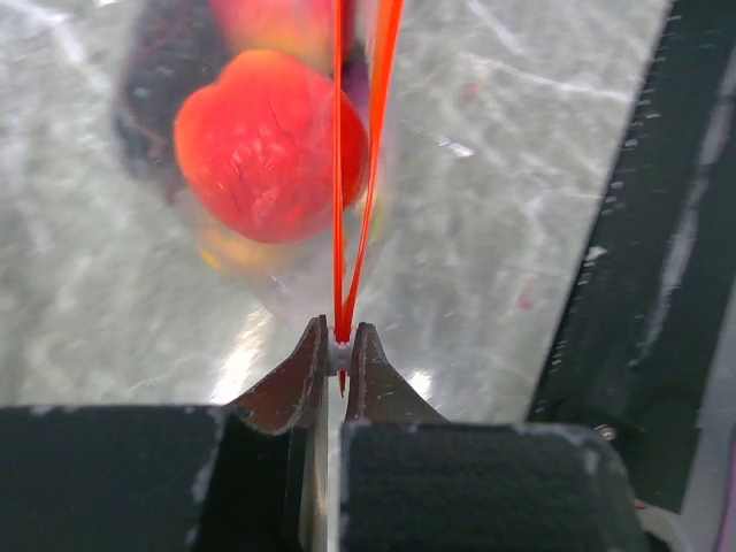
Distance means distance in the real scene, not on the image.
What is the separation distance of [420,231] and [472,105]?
11.2 cm

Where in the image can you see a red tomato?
(266, 148)

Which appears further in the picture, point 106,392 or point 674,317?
point 674,317

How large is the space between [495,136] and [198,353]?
279mm

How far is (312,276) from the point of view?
0.33 meters

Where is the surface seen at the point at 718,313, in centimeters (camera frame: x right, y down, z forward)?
(27.6, 2.7, 35.0)

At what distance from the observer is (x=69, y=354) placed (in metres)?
0.31

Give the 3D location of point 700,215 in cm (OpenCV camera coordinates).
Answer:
(26.9, -5.1, 35.8)

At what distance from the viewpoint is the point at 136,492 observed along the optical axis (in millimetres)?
30

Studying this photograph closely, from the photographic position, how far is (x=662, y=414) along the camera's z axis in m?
0.34

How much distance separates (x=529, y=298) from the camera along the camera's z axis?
1.128 feet

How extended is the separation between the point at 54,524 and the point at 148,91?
37.4 cm

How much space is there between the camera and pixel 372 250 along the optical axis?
33.7cm

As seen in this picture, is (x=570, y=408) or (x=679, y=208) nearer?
(x=570, y=408)

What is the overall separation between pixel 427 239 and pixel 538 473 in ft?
1.04

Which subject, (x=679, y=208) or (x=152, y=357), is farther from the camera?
(x=679, y=208)

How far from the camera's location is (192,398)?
31.5 centimetres

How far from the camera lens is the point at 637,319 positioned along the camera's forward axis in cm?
34.5
